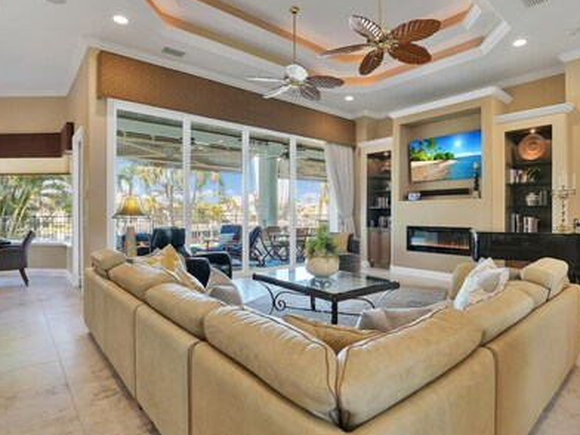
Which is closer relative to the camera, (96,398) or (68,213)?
(96,398)

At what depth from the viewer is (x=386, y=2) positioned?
441 centimetres

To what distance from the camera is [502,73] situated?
219 inches

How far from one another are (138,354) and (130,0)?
3623mm

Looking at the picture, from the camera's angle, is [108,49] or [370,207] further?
[370,207]

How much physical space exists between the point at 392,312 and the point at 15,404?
7.59 feet

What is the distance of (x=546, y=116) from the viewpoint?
502cm

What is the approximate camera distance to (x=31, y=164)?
7.09 metres

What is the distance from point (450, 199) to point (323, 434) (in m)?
5.87

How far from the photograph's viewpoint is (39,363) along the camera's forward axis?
118 inches

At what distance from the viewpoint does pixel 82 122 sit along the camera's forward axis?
17.4ft

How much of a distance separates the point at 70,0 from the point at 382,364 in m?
4.70

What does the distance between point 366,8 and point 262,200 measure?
139 inches

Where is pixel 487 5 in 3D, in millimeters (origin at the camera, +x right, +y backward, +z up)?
(2179, -3934, 2325)

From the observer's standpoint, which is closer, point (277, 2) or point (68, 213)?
point (277, 2)

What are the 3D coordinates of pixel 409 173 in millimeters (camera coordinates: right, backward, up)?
(2296, -6951, 829)

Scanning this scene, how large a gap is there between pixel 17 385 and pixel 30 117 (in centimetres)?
595

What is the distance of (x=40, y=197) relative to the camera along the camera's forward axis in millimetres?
7418

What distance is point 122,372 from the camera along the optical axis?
241 cm

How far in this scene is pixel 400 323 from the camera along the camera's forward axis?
180cm

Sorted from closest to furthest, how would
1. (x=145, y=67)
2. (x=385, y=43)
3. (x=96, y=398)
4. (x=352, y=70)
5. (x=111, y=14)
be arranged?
(x=96, y=398) < (x=385, y=43) < (x=111, y=14) < (x=145, y=67) < (x=352, y=70)

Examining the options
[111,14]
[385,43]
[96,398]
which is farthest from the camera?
[111,14]

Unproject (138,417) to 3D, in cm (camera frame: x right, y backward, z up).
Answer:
(-84, -217, -113)
